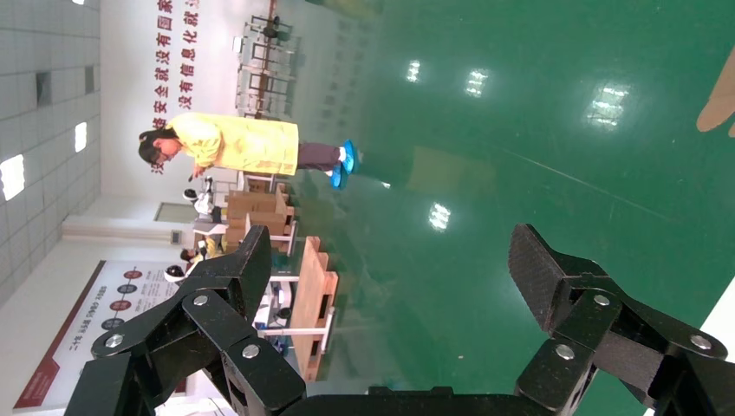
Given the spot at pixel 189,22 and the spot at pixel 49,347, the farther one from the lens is the spot at pixel 189,22.
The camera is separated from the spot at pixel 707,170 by thirty-two centimetres.
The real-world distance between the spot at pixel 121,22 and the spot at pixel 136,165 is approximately one hundred seventy-two centimetres.
